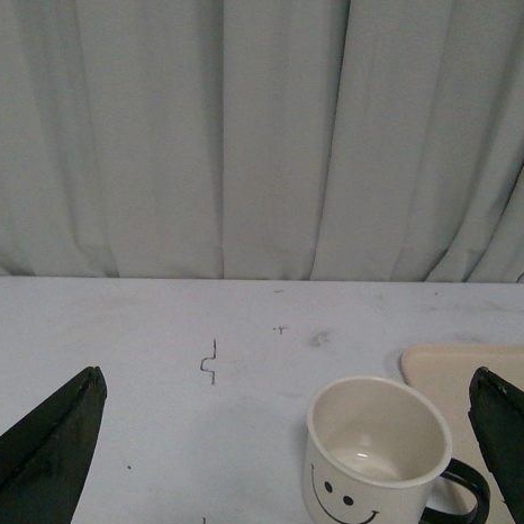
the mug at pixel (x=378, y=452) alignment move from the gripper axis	Right: 11 centimeters and down: 24 centimeters.
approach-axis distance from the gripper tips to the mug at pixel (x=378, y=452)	17 centimeters.
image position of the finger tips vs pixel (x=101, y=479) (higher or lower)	Higher.
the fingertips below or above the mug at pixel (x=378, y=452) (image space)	Above.
